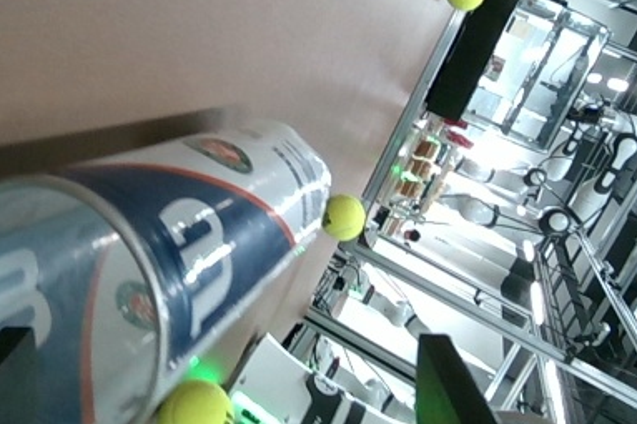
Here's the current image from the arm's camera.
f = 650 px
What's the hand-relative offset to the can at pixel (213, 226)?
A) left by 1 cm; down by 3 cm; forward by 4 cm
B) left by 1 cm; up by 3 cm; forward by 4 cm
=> B
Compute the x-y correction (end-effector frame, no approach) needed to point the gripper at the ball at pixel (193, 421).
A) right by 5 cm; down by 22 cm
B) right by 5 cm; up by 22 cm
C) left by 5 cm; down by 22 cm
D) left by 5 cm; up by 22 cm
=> C
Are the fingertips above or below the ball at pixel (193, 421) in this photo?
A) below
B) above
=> B
